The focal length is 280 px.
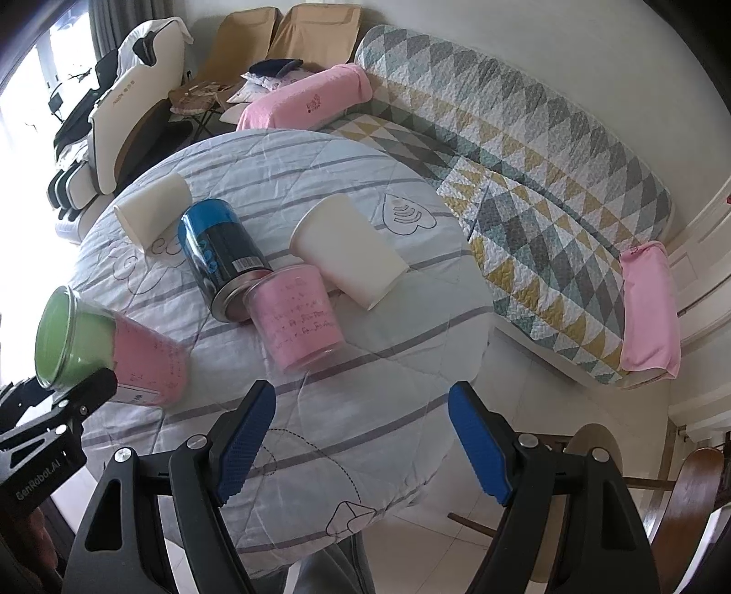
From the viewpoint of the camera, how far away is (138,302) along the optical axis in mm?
236

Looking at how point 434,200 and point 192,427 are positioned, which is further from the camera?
point 434,200

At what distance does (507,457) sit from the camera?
68mm

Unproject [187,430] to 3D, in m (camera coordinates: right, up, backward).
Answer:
(-0.149, -0.102, -0.195)

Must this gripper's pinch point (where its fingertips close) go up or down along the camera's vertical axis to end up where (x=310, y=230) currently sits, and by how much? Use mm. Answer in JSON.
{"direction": "up", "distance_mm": 102}

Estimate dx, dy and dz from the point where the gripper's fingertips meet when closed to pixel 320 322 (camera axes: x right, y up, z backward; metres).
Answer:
(-0.029, 0.030, -0.069)

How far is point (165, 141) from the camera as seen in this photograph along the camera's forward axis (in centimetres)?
126.4

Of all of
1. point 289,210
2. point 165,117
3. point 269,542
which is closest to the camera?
point 269,542

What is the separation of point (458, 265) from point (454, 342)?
88 mm

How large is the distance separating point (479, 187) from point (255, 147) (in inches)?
31.78

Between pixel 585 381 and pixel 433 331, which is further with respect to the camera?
pixel 585 381

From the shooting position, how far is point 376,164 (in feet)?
1.14

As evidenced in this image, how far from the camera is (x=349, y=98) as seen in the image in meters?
0.91

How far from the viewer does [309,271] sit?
208mm

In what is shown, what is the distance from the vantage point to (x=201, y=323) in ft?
0.78

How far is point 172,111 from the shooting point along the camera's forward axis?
1111 millimetres

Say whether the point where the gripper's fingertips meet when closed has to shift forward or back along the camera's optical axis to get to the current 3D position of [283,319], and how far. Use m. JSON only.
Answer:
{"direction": "forward", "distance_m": 0.064}

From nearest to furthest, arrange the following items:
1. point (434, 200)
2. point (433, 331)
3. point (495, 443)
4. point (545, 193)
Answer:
point (495, 443) → point (433, 331) → point (434, 200) → point (545, 193)

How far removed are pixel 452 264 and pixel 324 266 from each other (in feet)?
0.47

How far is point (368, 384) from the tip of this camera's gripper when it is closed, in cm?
10.3

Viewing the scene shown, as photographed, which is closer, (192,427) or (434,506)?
(192,427)

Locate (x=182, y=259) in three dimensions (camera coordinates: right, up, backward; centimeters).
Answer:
(-19.6, 5.9, -26.2)

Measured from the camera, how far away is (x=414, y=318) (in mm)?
257

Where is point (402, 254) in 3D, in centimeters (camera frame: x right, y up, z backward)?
(4.3, 6.1, -28.6)

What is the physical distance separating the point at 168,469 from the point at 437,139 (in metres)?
1.27

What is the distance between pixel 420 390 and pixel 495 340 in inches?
37.20

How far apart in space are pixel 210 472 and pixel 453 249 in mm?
299
